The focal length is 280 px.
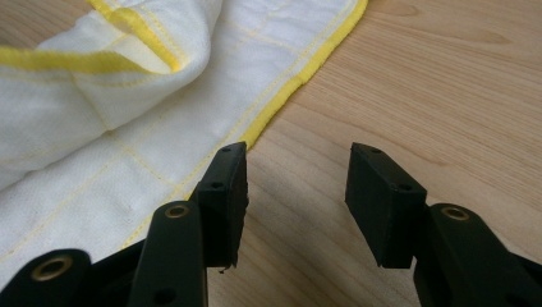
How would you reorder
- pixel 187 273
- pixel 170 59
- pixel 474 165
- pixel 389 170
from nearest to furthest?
pixel 187 273 → pixel 389 170 → pixel 474 165 → pixel 170 59

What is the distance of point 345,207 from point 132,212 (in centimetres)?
8.9

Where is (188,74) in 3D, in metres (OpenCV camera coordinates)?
(-0.040, -0.038, 0.135)

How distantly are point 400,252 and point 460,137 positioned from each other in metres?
0.09

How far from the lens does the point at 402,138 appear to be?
0.421 ft

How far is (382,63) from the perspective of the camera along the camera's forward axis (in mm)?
152

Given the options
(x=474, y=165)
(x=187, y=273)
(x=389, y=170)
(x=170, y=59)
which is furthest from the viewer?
(x=170, y=59)

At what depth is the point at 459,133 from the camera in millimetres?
128

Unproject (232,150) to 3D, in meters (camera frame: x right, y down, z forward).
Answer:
(-0.013, -0.001, 0.091)

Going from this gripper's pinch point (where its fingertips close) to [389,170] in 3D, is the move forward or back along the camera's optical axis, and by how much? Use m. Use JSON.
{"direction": "back", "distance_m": 0.038}

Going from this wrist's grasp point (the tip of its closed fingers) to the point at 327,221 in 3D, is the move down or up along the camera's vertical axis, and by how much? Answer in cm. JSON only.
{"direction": "down", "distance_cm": 2.1}

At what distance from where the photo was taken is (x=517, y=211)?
0.11 meters

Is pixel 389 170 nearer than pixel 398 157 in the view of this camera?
Yes

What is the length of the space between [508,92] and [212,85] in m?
0.15

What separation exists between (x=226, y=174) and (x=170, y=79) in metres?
0.08

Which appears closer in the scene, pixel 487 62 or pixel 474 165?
pixel 474 165

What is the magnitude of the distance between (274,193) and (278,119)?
3.9cm

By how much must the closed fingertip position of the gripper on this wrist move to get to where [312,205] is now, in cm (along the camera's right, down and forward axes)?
(0.9, 1.5, 0.3)

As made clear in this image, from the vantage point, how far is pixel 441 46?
0.16 m

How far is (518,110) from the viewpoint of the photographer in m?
0.13

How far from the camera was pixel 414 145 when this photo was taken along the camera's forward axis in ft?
0.41

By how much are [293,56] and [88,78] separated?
100 millimetres

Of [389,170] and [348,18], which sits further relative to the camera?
[348,18]

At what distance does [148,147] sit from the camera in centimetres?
13.3

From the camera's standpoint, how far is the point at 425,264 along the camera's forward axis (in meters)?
0.07

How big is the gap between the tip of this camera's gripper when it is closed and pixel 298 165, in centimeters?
1.3

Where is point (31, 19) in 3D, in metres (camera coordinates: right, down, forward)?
(-0.162, -0.090, 0.187)
